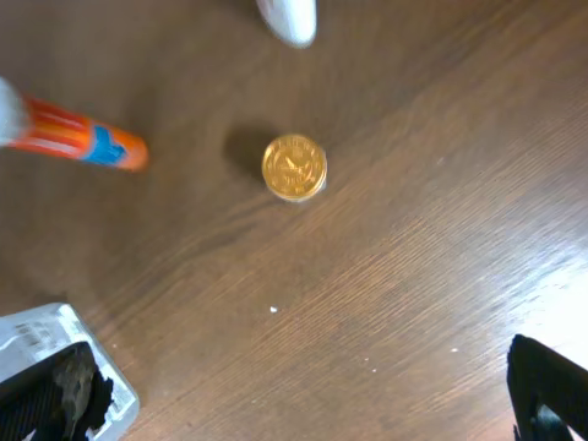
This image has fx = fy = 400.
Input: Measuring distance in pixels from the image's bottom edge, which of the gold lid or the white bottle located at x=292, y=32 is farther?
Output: The white bottle
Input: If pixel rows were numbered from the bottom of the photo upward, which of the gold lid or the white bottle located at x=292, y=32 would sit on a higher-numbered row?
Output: The white bottle
